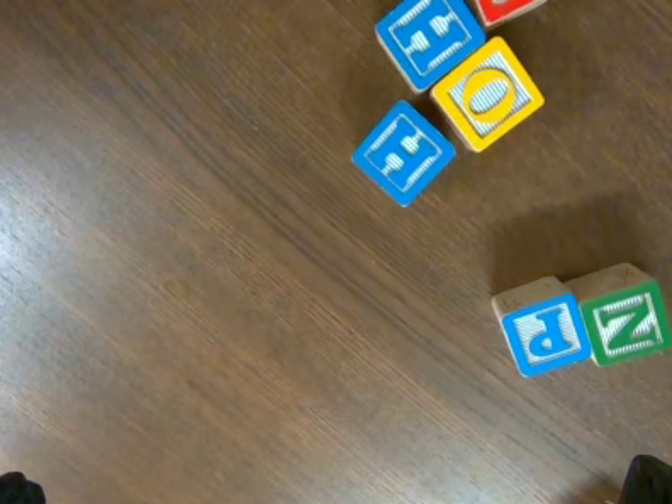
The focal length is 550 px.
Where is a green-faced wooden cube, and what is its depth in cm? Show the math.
Location: (616, 294)
Edge pixels: (607, 268), (636, 357)
Span in the image = sqrt((636 - 607)^2 + (357 - 268)^2) = 94 px
Physical span ≈ 4.0 cm
Depth = focal length * physical span / span in the image = 550 * 4.0 / 94 = 23.4 cm
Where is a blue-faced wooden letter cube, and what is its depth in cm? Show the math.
Location: (403, 155)
Edge pixels: (377, 182), (430, 124)
Span in the image = sqrt((430 - 377)^2 + (182 - 124)^2) = 79 px
Physical span ≈ 2.9 cm
Depth = focal length * physical span / span in the image = 550 * 2.9 / 79 = 20.2 cm
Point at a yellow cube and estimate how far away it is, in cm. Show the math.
Location: (486, 94)
Edge pixels: (452, 121), (522, 68)
Span in the image = sqrt((522 - 452)^2 + (121 - 68)^2) = 88 px
Physical span ≈ 3.1 cm
Depth = focal length * physical span / span in the image = 550 * 3.1 / 88 = 19.4 cm
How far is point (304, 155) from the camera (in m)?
0.252
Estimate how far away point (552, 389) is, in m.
0.265
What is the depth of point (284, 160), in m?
0.254
